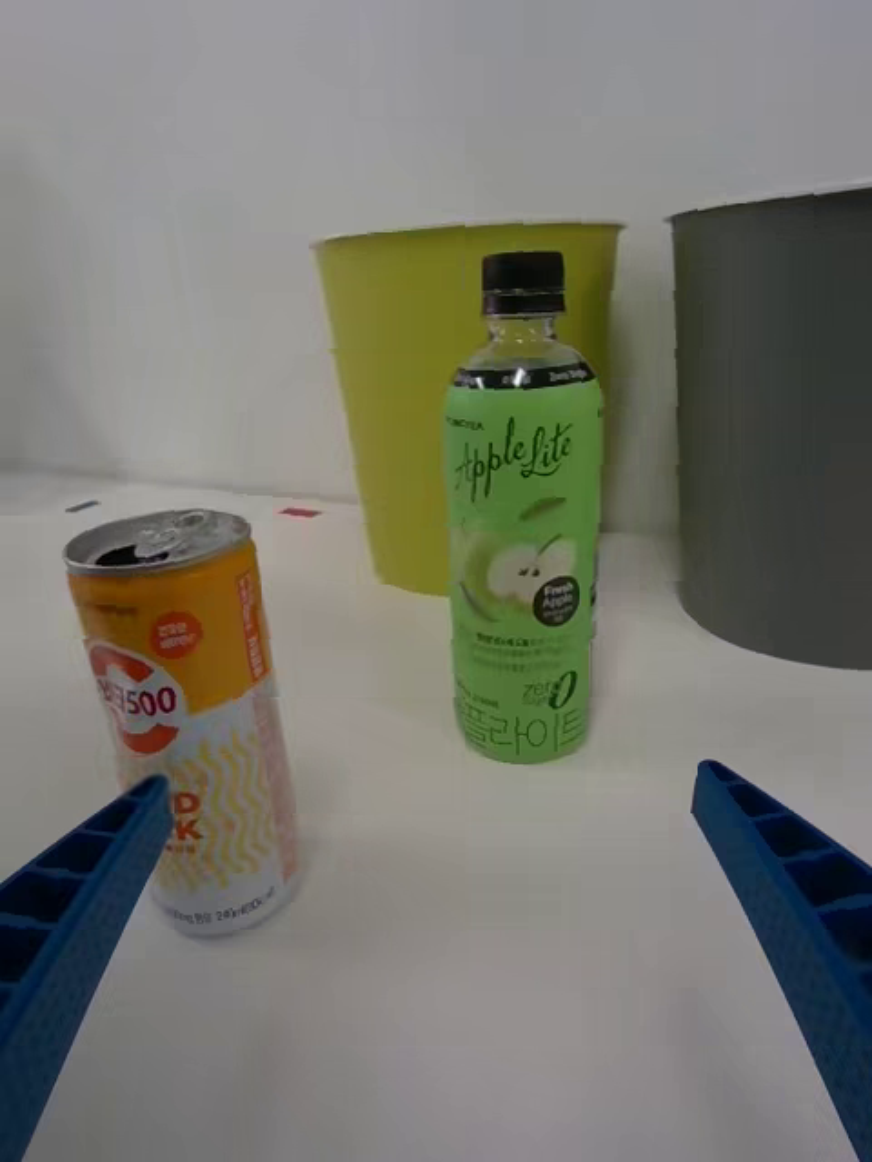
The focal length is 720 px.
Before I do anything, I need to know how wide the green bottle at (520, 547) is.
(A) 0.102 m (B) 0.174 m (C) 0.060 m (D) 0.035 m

(C)

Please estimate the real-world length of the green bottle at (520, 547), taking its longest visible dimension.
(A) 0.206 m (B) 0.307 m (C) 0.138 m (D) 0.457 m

(A)

